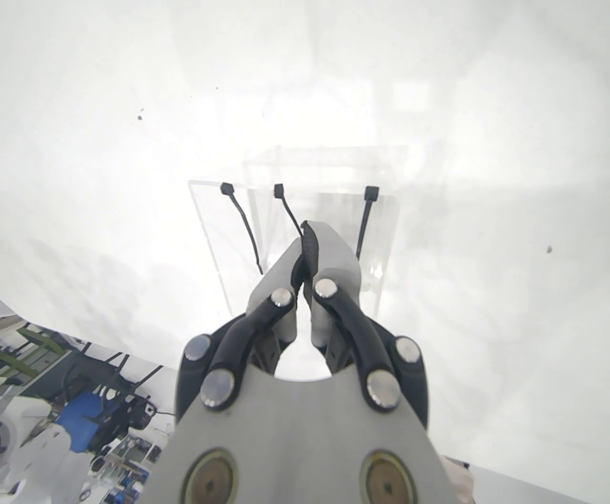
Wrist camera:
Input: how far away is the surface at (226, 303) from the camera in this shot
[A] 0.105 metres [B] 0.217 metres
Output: [B] 0.217 metres
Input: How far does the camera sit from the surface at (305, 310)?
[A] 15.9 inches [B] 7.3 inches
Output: [B] 7.3 inches
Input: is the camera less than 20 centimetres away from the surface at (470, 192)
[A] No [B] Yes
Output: [B] Yes
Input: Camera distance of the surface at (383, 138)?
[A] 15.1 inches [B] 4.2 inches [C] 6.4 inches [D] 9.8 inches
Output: [B] 4.2 inches
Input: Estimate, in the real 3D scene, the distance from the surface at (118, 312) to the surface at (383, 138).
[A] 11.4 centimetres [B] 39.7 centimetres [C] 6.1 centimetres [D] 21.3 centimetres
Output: [B] 39.7 centimetres
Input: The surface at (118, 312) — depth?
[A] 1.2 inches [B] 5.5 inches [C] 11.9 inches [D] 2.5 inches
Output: [C] 11.9 inches
